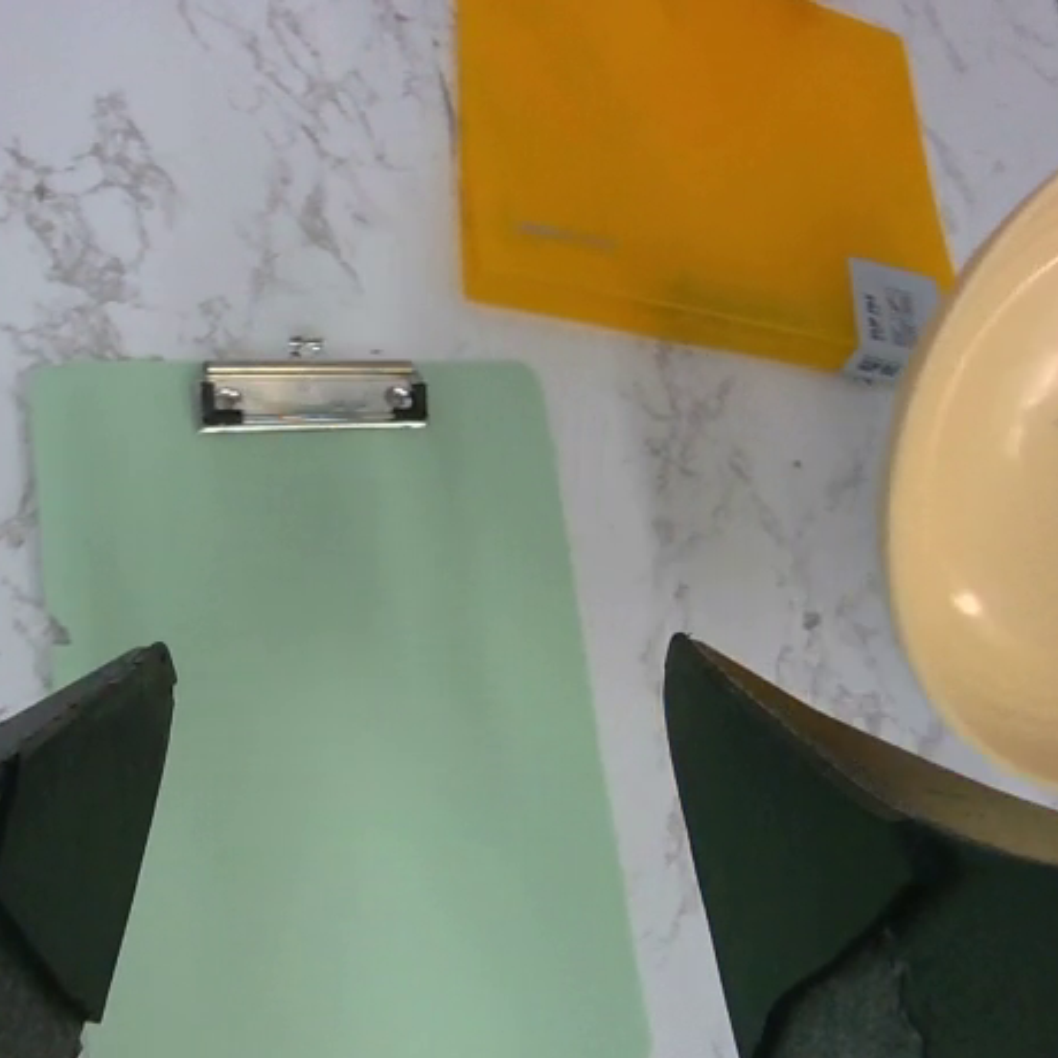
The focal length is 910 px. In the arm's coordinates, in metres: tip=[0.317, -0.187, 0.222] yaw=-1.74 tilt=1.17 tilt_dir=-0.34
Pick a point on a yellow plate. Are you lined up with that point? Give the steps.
Yellow plate: pixel (1017, 481)
Where the gripper would land if lowered vertically: (216, 735)
Gap right in the picture ≈ 0.197 m
Gap up in the picture ≈ 0.065 m
Picture right, in the arm's axes = (cos(yaw), sin(yaw)) = (cos(-1.74), sin(-1.74)) = (-0.168, -0.986)
Picture up, in the arm's axes = (-sin(yaw), cos(yaw)) = (0.986, -0.168)
Move = gap right × picture right + gap up × picture up = 0.197 × (-0.168, -0.986) + 0.065 × (0.986, -0.168) = (0.031, -0.205) m
Goal = tip + move = (0.317, -0.187) + (0.031, -0.205) = (0.348, -0.392) m
Distance to move = √(0.031² + (-0.205)²) = 0.207 m
Lined up (within 0.02 m)? 0.207 ≥ 0.02, so no
